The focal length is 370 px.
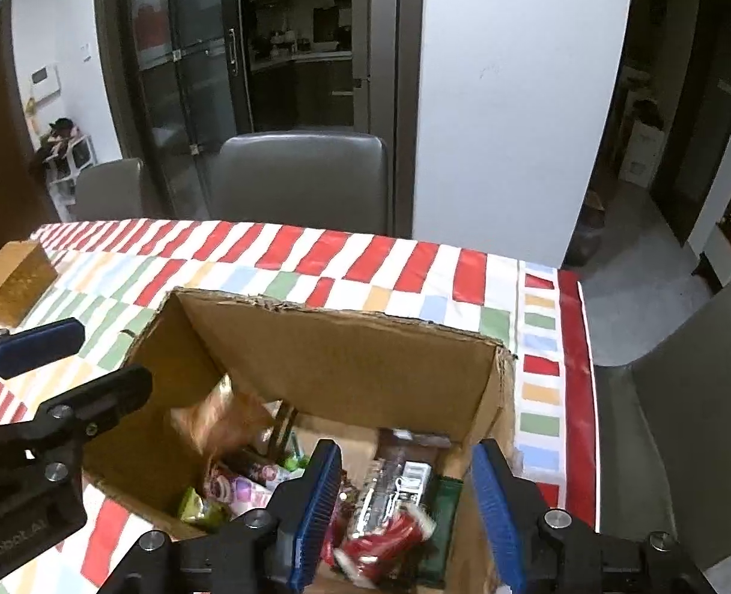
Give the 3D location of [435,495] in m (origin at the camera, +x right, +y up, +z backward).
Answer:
(0.052, -0.152, -0.252)

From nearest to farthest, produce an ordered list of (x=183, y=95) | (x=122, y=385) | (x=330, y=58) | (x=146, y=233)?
(x=122, y=385)
(x=146, y=233)
(x=183, y=95)
(x=330, y=58)

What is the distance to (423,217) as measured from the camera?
1.380 metres

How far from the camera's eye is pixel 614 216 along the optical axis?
2.083m

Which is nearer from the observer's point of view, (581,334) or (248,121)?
(581,334)

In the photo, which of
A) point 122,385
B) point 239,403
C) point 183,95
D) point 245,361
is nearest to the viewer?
point 122,385

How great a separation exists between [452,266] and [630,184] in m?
3.174

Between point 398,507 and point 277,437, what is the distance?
124 mm

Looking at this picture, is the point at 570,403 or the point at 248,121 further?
the point at 248,121

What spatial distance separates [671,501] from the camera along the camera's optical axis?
40.2cm

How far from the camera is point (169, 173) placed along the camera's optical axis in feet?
5.770

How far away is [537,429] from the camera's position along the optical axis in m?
0.305

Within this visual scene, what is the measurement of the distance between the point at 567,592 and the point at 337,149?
677 millimetres

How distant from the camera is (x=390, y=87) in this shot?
1.176 m

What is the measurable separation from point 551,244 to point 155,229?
1.255 m

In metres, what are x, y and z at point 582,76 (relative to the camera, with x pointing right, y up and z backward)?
(0.609, 0.693, -0.825)

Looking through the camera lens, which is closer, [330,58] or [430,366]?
[430,366]

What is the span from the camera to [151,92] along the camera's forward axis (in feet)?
4.689

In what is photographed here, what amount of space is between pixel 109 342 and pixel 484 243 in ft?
4.136

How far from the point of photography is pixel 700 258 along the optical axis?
1.583 m

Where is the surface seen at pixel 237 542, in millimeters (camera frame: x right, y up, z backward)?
(-30, -53, -66)

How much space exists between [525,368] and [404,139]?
1.036m

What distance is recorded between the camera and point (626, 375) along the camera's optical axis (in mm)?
594
